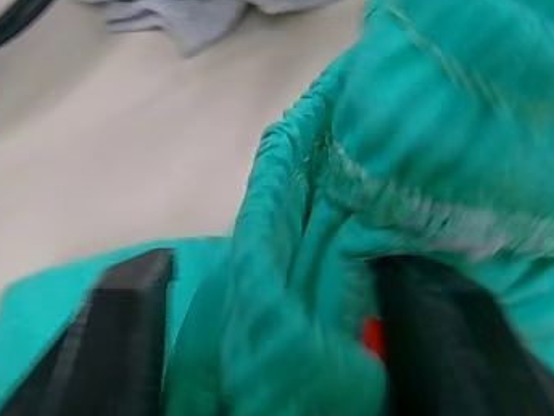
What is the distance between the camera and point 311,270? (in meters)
0.087
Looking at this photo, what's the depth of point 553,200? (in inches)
3.7
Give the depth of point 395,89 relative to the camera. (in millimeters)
79
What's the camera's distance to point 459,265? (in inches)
3.5
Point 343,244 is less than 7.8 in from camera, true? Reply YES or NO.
YES.
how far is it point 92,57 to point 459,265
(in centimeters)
27.9
